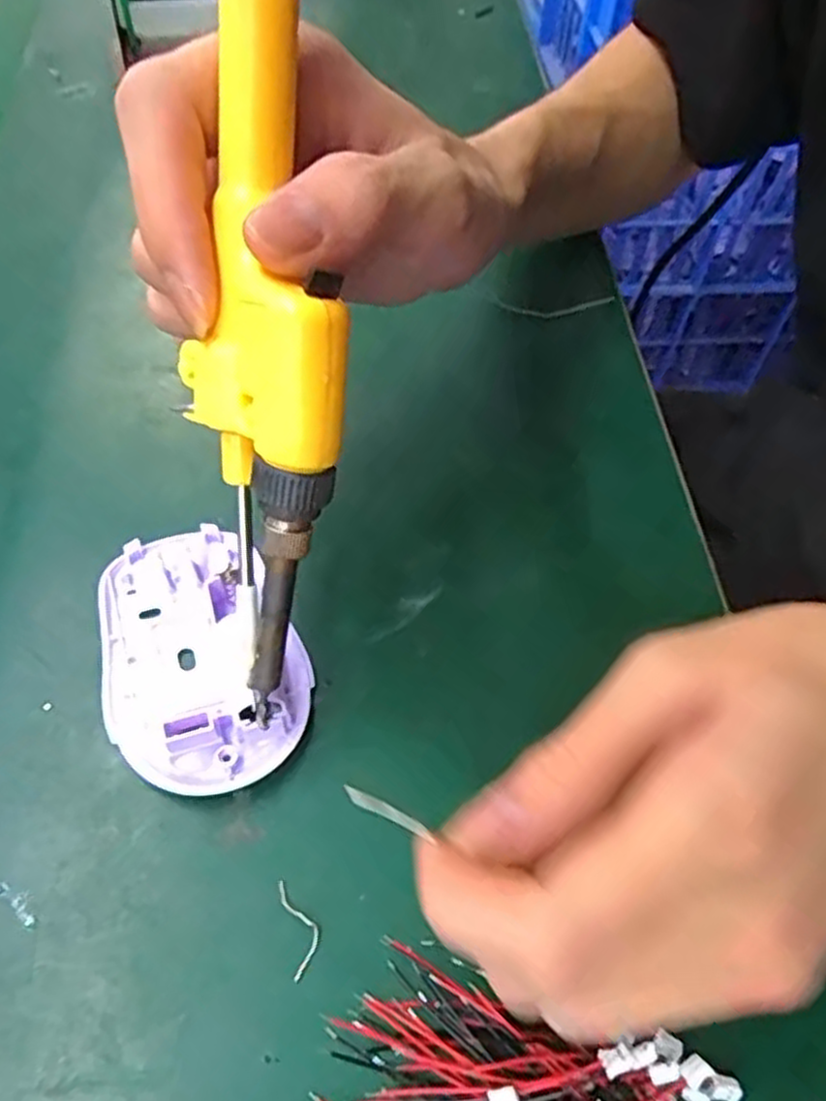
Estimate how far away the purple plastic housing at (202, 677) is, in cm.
24.8
